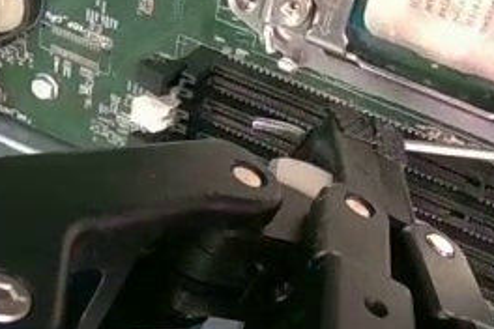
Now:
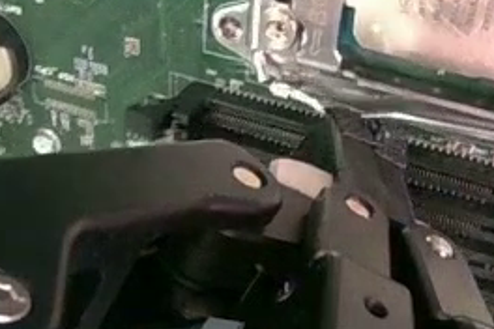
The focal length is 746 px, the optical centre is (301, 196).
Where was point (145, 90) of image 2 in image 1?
[151, 48]
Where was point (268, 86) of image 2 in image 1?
[273, 59]
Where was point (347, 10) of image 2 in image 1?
out of view
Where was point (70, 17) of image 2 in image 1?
out of view
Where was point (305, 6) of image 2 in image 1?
out of view
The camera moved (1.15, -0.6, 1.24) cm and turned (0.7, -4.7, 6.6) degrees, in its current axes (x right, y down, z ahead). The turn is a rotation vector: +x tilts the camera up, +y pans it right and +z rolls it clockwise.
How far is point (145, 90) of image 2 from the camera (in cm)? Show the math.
In image 1: (151, 48)
Lens distortion: small
Corrected for the turn = (151, 48) rotated by (-0.7, 4.7, -6.6) degrees = (199, 74)
Disparity in x = 199 - 145 = 54 px
Pixels from centre = 199 - 301 = -102 px
Depth = (focal length * move right - pixels from centre * move ahead) / disparity = (746 * 1.15 - (-102) * 1.24) / 54 = (857.9 - (-126.48)) / 54 = 984.38 / 54 = 18.2 cm
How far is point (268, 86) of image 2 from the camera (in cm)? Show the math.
In image 1: (273, 59)
Lens distortion: small
Corrected for the turn = (273, 59) rotated by (-0.7, 4.7, -6.6) degrees = (319, 69)
Disparity in x = 319 - 268 = 51 px
Pixels from centre = 319 - 301 = 18 px
Depth = (focal length * move right - pixels from centre * move ahead) / disparity = (746 * 1.15 - 18 * 1.24) / 51 = (857.9 - 22.32) / 51 = 835.58 / 51 = 16.4 cm
